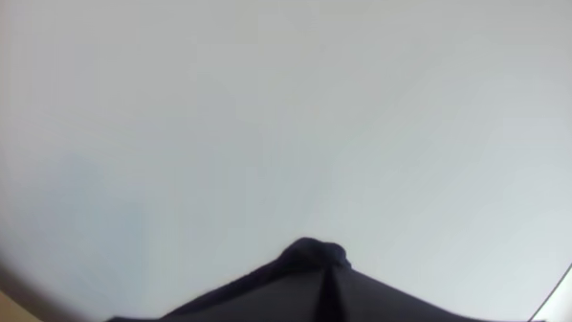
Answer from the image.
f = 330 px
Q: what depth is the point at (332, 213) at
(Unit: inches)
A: 22.5 in
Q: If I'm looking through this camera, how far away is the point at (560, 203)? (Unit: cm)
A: 68.8 cm
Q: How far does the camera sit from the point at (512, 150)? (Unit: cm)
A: 61.0 cm
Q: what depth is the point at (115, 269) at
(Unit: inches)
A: 20.6 in
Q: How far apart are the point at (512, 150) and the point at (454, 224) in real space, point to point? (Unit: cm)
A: 21.8 cm
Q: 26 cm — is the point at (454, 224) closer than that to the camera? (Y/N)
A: N
